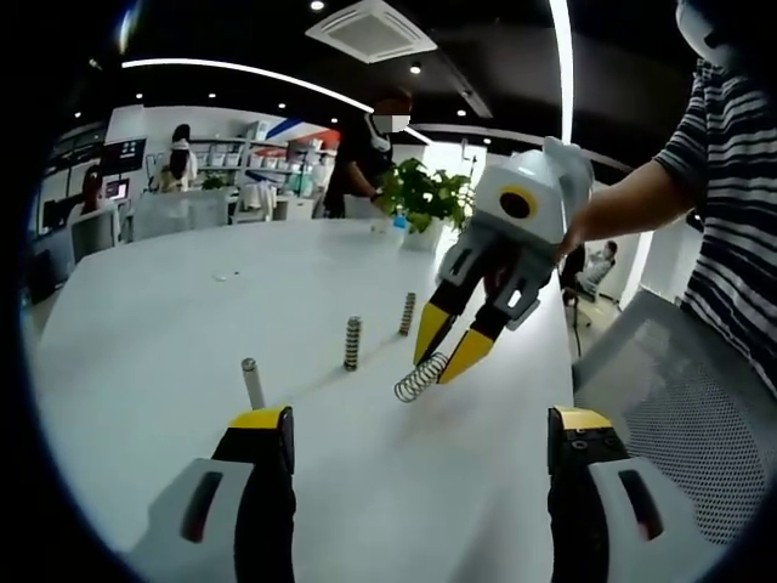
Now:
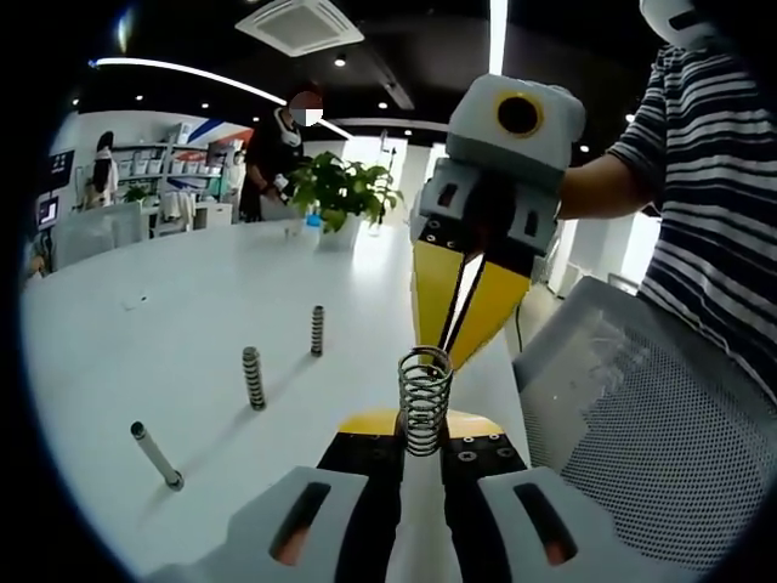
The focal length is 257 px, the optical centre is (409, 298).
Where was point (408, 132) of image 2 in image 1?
[487, 141]
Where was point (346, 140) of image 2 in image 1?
[426, 145]
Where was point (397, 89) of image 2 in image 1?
[474, 97]
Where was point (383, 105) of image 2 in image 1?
[461, 112]
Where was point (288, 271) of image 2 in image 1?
[375, 264]
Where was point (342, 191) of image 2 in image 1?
[427, 196]
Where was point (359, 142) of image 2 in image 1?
[440, 148]
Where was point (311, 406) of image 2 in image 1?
[396, 372]
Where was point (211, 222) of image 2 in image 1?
[291, 215]
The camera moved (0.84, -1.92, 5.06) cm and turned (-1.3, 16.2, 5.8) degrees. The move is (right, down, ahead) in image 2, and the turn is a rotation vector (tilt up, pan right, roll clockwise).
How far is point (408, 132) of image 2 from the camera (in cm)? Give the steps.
Match in image 1: (487, 141)
Lens distortion: too large to triangulate
Depth ≈ 378.5 cm
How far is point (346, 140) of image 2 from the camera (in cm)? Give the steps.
Match in image 1: (426, 145)
Lens distortion: too large to triangulate
Depth ≈ 401.7 cm
